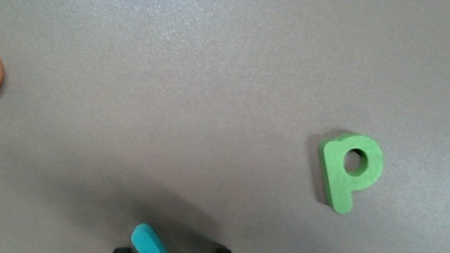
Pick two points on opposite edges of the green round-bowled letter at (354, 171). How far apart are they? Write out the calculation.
Physical span: about 2.4 cm
Endpoints: (324, 176), (381, 168)
Span in pixels = sqrt((381 - 324)^2 + (176 - 168)^2) = 58 px
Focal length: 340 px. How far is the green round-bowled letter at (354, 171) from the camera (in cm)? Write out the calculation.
Distance = focal length * physical span / span in pixels = 340 * 2.4 / 58 = 14.1 cm
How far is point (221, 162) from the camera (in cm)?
15.1
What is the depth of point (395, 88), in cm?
14.6
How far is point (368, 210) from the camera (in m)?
0.154
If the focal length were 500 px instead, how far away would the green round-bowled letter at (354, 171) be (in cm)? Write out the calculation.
Distance = focal length * physical span / span in pixels = 500 * 2.4 / 58 = 20.7 cm
